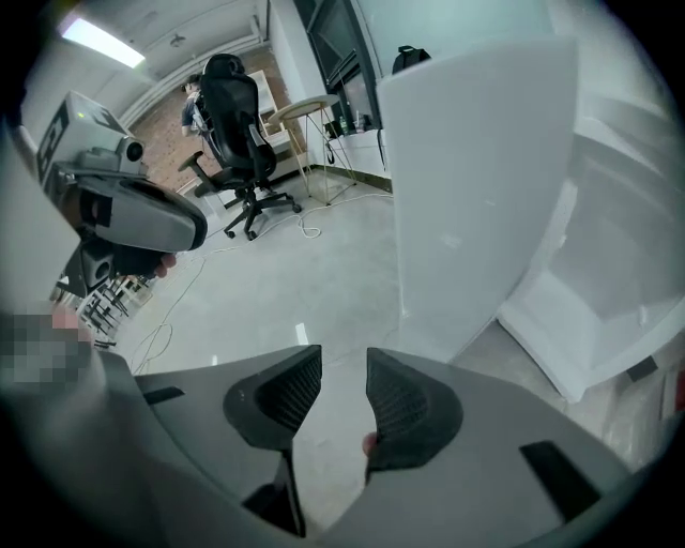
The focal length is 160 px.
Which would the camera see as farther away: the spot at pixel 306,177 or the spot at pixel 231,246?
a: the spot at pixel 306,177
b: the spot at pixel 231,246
a

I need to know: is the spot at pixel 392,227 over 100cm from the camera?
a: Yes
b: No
b

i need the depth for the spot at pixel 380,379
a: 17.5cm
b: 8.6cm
b

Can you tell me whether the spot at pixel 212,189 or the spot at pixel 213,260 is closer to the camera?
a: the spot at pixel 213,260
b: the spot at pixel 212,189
b

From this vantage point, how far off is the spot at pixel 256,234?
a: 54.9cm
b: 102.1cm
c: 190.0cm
b

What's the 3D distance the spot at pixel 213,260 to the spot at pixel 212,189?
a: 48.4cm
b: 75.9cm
a

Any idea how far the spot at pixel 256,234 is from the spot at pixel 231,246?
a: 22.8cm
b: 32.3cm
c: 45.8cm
a

